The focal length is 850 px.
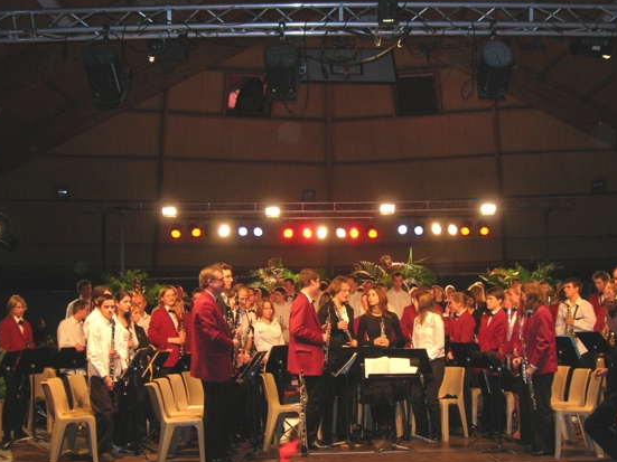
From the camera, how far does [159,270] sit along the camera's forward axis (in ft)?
66.1

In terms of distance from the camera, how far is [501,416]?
1014 cm

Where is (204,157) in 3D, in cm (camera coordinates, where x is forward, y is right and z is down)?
(1995, -244, -173)

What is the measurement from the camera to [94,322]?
30.1ft

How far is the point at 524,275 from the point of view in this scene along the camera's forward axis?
1612 centimetres

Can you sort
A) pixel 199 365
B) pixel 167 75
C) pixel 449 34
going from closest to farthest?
pixel 199 365 → pixel 449 34 → pixel 167 75

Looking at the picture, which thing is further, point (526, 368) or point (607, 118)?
point (607, 118)

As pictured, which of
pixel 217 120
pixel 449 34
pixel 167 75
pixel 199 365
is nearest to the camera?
pixel 199 365

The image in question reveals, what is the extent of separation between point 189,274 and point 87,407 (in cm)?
1075

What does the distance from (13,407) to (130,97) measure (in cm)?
745

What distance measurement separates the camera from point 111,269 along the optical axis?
65.3 feet

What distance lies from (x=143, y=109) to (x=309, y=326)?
433 inches

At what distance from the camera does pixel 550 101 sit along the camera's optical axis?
1649 centimetres

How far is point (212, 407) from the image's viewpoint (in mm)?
8613

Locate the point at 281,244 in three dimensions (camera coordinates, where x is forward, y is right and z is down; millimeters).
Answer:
(20697, -652, 326)

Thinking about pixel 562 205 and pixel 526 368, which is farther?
pixel 562 205

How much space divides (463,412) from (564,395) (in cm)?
132

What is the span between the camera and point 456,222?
19479 mm

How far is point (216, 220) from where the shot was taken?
63.2 feet

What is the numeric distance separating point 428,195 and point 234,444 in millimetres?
11060

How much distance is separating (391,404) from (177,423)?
130 inches

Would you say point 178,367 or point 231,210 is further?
point 231,210

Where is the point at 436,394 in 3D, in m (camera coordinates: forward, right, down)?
(10.71, 1.59, 2.04)
